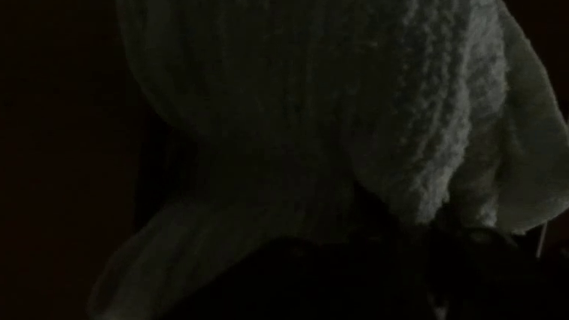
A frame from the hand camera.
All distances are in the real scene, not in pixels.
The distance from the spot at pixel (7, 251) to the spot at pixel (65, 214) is 4.0 centimeters.
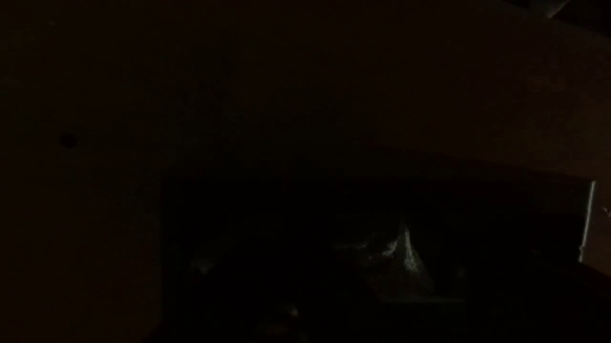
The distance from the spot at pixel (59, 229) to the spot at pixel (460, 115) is 27.0 centimeters.
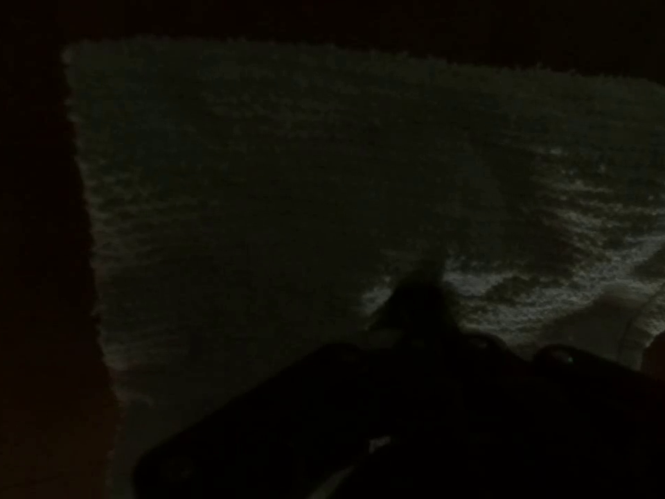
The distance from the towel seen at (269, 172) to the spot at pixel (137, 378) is 8.5 centimeters.
